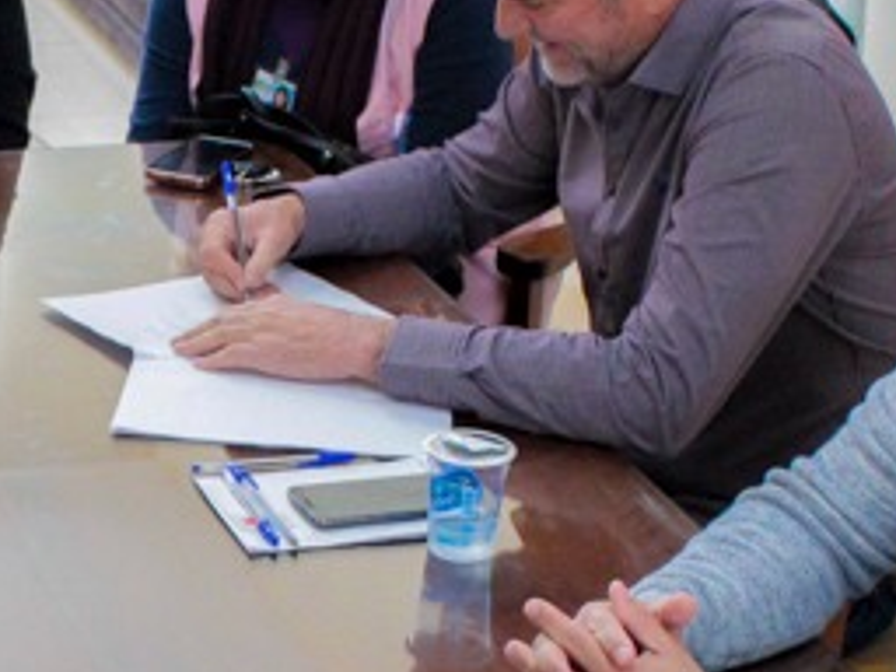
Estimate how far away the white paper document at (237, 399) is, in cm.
226.2
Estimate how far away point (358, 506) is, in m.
2.064
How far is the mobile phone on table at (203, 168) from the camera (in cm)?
303.3
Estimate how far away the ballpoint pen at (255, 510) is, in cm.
206.4
